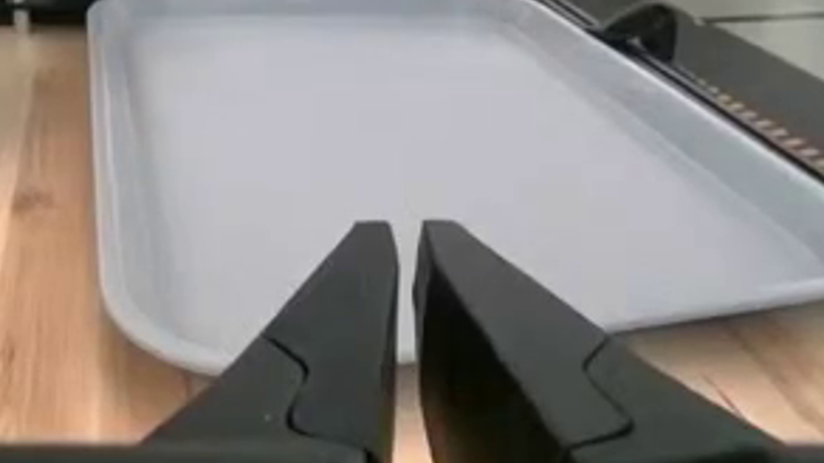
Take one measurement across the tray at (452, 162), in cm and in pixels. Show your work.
True size ≈ 33.3 cm
Edge pixels: (93, 183), (773, 154)
Size in pixels = √((773 − 93)² + (183 − 154)²) = 681 px
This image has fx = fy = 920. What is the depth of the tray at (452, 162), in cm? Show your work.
Depth = focal length × true size ÷ size in pixels = 920 × 33.3 ÷ 681 = 45.0 cm
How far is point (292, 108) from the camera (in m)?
0.559
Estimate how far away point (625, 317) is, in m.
0.337
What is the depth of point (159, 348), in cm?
31.2
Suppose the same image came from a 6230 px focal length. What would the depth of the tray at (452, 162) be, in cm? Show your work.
Depth = focal length × true size ÷ size in pixels = 6230 × 33.3 ÷ 681 = 304.6 cm
